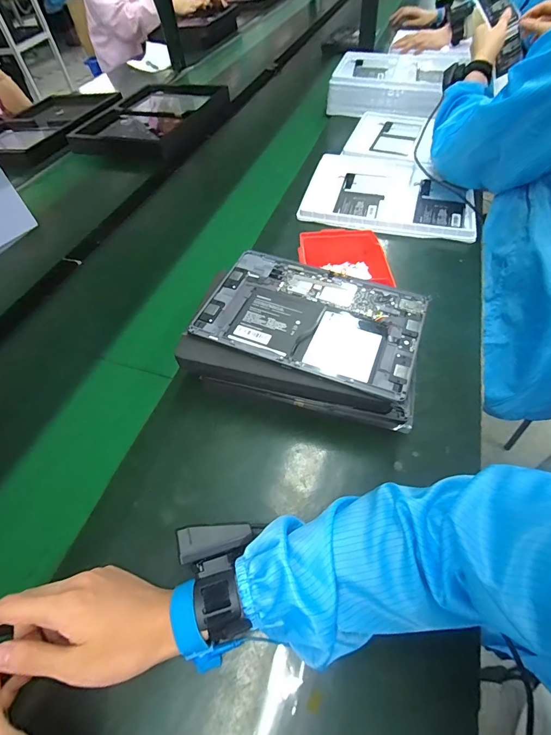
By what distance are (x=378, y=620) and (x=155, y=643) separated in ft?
0.581

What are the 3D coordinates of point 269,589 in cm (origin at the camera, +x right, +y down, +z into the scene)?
(-0.5, 17.9, 29.1)

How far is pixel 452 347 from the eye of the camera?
0.515 m

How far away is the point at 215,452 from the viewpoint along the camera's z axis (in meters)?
0.426

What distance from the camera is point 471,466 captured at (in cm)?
41.2

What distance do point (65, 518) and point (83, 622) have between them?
0.618ft

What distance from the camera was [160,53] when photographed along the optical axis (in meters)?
1.615

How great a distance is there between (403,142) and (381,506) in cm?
92.2

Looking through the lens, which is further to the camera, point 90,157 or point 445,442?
point 90,157

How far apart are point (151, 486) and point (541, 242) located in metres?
0.734

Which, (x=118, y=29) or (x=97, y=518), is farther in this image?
(x=118, y=29)

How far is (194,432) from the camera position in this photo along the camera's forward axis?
1.446ft

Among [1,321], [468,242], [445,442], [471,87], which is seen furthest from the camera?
[471,87]

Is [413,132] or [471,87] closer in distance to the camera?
[471,87]

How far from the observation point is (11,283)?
1022mm

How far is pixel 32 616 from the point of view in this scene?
262 millimetres

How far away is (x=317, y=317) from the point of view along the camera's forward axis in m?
0.435

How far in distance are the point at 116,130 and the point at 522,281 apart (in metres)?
1.106

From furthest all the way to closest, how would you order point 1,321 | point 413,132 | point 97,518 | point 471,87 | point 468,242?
point 413,132 > point 471,87 > point 468,242 > point 1,321 > point 97,518

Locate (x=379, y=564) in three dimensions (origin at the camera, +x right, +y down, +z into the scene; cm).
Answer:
(8.4, 15.9, 29.2)

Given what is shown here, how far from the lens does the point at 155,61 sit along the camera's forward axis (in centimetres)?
161.0

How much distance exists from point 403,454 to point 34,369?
0.588m

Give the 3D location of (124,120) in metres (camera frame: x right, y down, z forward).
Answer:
(-0.451, -0.742, 1.085)
